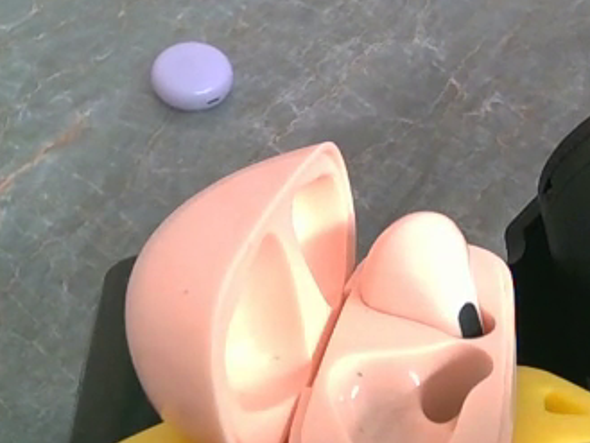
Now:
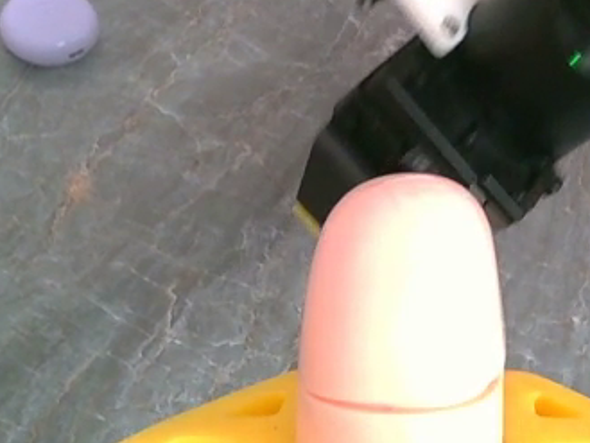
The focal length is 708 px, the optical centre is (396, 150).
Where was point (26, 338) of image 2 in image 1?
hidden
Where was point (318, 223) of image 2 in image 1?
hidden
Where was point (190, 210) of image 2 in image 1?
hidden
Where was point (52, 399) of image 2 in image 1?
hidden
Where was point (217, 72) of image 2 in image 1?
[331, 123]
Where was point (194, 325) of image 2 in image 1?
hidden
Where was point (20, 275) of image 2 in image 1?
hidden
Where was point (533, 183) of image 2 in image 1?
moved
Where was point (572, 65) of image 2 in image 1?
moved
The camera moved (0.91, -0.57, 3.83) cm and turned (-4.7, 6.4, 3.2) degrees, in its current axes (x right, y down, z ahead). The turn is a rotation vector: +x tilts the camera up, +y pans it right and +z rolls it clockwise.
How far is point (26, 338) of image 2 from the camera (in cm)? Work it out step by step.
Match in image 1: hidden, so can't triangulate
Depth ~ 29.8 cm
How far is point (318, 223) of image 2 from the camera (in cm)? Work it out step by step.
Match in image 1: hidden, so can't triangulate
Depth ~ 24.8 cm
